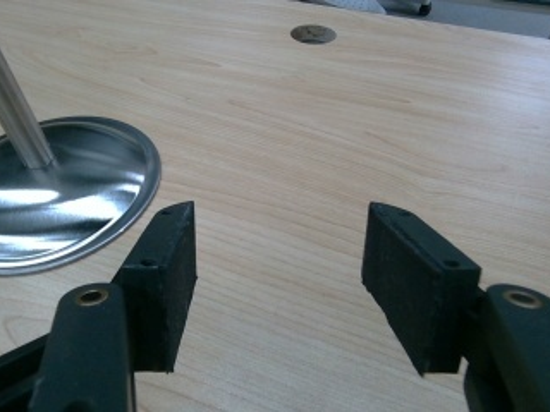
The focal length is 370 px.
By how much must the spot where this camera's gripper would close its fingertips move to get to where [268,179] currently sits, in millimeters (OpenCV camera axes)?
(-5, -24, 141)

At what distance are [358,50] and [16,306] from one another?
36.4 centimetres

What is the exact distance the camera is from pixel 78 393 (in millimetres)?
46

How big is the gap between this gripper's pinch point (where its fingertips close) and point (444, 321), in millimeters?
53

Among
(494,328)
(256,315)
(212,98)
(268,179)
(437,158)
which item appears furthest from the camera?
(212,98)

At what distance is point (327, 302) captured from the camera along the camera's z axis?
19.3 centimetres

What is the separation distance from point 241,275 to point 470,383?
0.466ft

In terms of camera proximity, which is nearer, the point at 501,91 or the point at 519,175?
the point at 519,175

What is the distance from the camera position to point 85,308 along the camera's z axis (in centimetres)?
6.3

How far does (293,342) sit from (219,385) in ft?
0.129

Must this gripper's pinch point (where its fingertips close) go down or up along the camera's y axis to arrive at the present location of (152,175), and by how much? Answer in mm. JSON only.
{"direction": "up", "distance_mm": 27}

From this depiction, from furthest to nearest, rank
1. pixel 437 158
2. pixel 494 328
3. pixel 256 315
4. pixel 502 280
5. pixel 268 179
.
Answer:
pixel 437 158 → pixel 268 179 → pixel 502 280 → pixel 256 315 → pixel 494 328

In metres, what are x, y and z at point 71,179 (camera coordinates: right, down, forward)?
(-0.131, -0.017, 0.231)

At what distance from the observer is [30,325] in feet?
0.574

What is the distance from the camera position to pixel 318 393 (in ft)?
0.537

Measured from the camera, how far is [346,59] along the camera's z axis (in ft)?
1.220

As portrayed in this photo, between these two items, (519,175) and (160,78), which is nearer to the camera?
(519,175)

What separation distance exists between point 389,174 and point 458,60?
194 millimetres

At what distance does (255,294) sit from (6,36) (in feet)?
1.371

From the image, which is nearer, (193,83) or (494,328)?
(494,328)

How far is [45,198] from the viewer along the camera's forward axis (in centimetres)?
22.0

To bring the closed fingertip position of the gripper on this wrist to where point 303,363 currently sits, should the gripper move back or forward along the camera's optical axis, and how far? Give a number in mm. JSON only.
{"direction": "forward", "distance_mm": 60}

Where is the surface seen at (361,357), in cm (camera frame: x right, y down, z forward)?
(4.0, 7.0, 17.5)

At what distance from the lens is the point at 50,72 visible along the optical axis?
1.112ft

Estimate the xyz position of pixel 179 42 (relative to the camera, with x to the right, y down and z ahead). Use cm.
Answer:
(-10.1, -17.4, 38.8)

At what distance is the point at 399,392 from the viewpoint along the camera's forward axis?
16.6 cm

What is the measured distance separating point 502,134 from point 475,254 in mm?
129
